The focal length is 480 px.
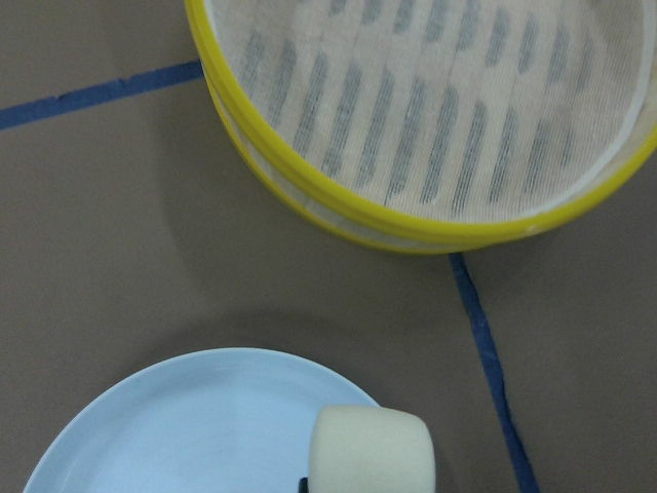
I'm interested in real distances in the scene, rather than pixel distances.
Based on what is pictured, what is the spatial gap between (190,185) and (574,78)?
199mm

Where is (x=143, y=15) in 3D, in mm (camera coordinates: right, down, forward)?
(-95, -119, 243)

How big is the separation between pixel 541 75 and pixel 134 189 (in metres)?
0.210

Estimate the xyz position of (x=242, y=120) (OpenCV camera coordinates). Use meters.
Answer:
(-0.033, -0.049, 0.181)

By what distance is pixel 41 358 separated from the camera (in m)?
0.225

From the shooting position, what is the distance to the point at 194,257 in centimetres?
23.8

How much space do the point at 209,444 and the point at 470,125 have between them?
198mm

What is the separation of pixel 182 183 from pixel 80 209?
0.050m

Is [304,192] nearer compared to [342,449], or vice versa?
[342,449]

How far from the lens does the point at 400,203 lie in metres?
0.218

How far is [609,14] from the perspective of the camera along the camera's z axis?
0.238 meters

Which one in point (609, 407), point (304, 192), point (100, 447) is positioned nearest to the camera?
point (304, 192)

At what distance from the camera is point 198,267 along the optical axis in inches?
9.37

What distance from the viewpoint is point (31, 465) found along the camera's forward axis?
0.722 ft

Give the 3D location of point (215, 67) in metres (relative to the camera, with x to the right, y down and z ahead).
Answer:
(-0.043, -0.069, 0.182)

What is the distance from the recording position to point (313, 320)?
24.4 centimetres

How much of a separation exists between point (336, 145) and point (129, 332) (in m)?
0.133

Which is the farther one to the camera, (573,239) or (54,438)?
(573,239)

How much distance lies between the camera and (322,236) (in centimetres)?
24.8

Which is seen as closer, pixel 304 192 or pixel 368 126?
pixel 304 192

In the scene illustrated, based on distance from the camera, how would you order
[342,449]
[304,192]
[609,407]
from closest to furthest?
[342,449], [304,192], [609,407]

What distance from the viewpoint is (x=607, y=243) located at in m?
0.270

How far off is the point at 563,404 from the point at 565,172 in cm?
12.6
